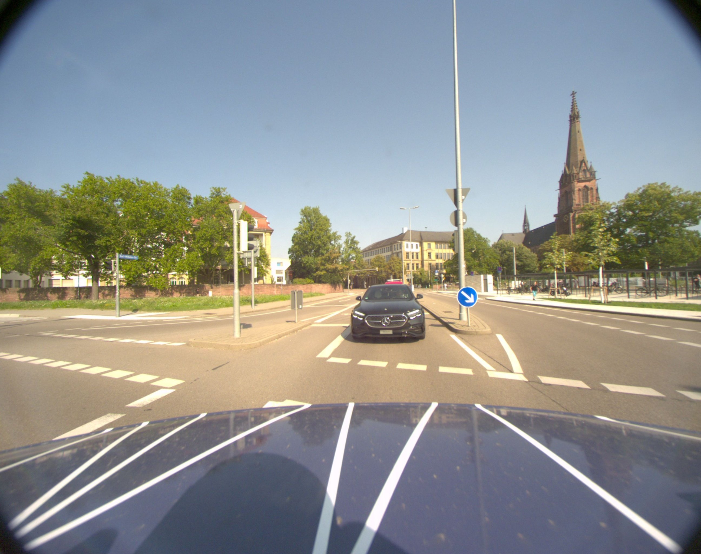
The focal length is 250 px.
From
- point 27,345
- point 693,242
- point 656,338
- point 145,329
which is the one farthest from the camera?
point 693,242

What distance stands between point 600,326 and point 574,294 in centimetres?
2546

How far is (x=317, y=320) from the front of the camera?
11.8m

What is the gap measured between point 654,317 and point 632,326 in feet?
10.8

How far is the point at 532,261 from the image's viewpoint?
80.0 metres

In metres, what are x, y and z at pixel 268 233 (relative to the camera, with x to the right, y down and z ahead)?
(-19.86, -11.01, 58.80)

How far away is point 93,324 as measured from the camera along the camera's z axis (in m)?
11.8

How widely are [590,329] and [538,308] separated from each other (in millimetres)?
6916

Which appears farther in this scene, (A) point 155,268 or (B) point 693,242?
(B) point 693,242

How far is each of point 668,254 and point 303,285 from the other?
6912 cm

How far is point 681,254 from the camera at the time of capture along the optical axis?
149 feet

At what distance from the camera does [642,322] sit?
919cm

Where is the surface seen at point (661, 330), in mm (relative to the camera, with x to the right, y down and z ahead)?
(9411, 1542, 7480)

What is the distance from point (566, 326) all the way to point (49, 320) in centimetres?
2371

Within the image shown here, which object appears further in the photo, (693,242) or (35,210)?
(693,242)

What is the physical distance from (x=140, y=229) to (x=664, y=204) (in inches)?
3633

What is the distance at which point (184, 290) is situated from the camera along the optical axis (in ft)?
135

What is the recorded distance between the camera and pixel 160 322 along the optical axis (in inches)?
514

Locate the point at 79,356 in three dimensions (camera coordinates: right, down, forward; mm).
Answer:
(-6747, 1906, 6106)

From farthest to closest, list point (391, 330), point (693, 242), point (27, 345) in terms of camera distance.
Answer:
point (693, 242) > point (27, 345) > point (391, 330)

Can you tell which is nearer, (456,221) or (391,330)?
(391,330)

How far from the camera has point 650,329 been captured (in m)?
7.64

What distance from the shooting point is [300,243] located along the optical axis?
67.0 meters
